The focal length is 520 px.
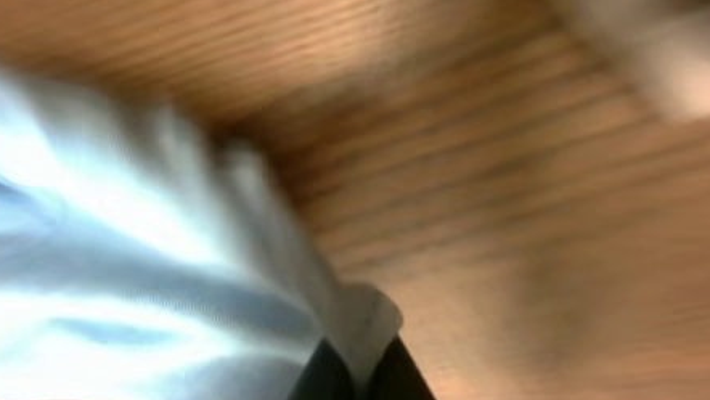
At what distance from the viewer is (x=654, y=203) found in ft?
0.511

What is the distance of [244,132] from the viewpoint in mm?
168

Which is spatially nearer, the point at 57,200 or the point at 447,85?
the point at 447,85

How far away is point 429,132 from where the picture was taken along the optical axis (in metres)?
0.158

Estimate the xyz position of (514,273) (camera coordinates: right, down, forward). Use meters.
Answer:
(0.052, 0.024, 0.171)

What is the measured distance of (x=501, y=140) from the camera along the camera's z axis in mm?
156

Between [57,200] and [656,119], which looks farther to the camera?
[57,200]

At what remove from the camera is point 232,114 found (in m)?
0.167

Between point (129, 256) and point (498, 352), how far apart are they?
13.5 cm

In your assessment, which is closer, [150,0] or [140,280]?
[150,0]

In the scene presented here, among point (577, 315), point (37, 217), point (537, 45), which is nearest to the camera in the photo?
point (537, 45)

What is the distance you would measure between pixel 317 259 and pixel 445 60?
0.078m

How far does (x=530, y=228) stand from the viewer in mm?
165

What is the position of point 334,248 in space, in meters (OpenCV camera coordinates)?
(-0.007, 0.016, 0.178)

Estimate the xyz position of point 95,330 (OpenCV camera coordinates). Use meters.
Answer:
(-0.099, 0.050, 0.203)

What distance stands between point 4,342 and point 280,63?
6.61 inches

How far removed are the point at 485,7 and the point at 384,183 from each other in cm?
6.1

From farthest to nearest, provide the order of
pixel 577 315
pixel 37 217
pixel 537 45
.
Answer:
pixel 37 217 → pixel 577 315 → pixel 537 45

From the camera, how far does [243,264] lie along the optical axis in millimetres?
180

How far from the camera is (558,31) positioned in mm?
142

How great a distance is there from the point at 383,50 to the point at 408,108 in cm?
1.9

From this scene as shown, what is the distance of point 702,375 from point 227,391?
0.167 meters

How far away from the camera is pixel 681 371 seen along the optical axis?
175 mm
